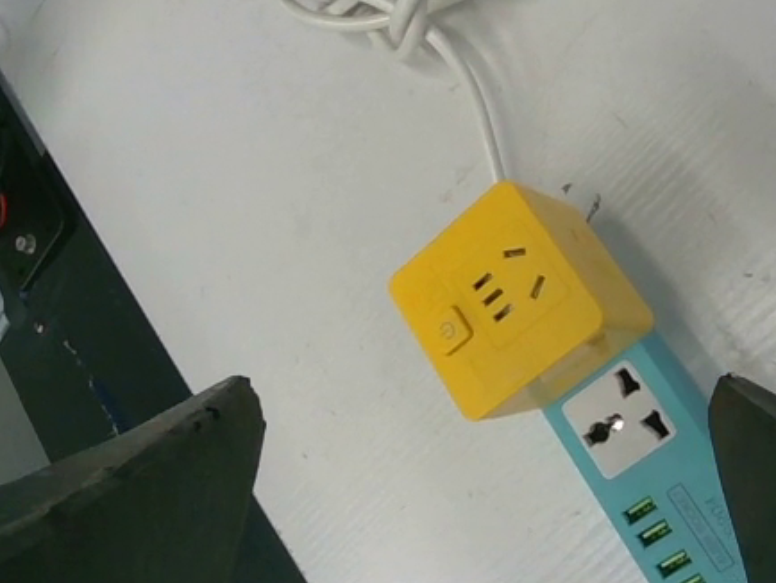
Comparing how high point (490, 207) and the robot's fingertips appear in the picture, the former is higher.
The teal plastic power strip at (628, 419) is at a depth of 286 millimeters.
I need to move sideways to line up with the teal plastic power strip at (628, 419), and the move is 51 millimeters right.
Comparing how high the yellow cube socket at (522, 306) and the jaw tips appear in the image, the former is higher.
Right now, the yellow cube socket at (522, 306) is 95 millimeters from the gripper tips.
